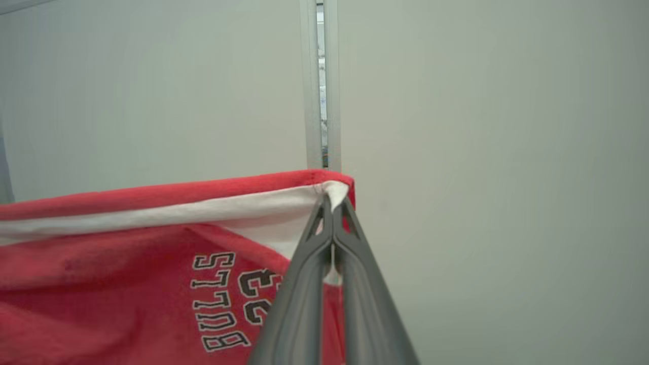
- distance camera to the spot at (441, 92) (centimeters): 54.1
- depth to the spot at (465, 172) (centimeters): 55.3
- the spot at (411, 206) depth from viewpoint (centimeters): 57.7
- camera-to-spot at (445, 194) distance (centimeters): 56.4
- distance camera to the spot at (406, 213) (centimeters): 58.0
- camera-to-spot at (386, 239) distance (centimeters): 59.5
- the spot at (455, 269) camera range (centimeters): 57.8
- range the spot at (441, 92) to the spot at (386, 239) (centimeters): 35.3
